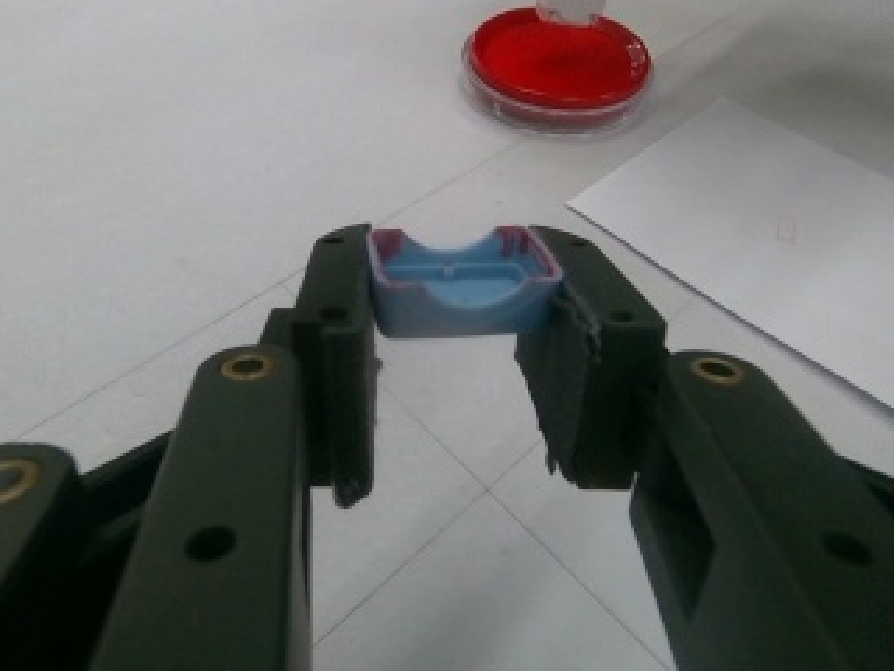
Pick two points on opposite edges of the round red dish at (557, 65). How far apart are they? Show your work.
Actual span ≈ 7.6 cm
Edge pixels: (467, 49), (650, 72)
Apparent span = √((650 − 467)² + (72 − 49)²) = 184 px
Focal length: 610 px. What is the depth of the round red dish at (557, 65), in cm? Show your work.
Distance = focal length × actual span / apparent span = 610 × 7.6 / 184 = 25.2 cm
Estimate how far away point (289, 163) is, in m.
0.23
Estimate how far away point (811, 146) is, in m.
0.24
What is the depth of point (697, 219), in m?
0.21
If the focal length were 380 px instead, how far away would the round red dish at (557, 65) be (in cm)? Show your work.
Distance = focal length × actual span / apparent span = 380 × 7.6 / 184 = 15.7 cm
